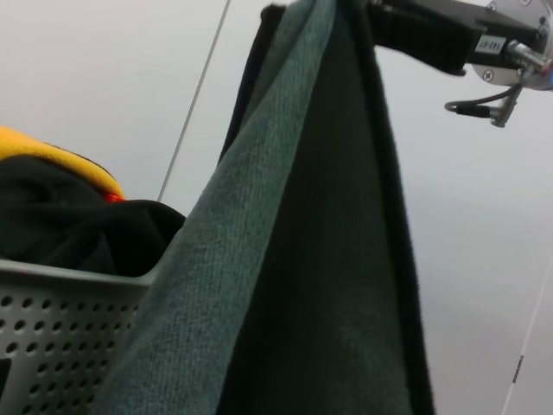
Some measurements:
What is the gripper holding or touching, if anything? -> A dark green-grey cloth
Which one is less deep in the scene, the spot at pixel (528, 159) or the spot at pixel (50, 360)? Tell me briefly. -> Going with the spot at pixel (50, 360).
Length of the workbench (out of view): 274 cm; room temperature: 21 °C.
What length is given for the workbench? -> 274 cm
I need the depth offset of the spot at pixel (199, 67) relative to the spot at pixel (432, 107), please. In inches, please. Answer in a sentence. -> That's about -8.4in.
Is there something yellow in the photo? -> Yes
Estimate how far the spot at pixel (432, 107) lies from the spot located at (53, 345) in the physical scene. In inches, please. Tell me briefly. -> Best guess: 29.3in.
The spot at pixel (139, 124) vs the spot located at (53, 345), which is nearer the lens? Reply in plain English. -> The spot located at (53, 345), by the look of it.
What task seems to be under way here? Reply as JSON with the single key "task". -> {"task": "picking up cloth items from a basket"}
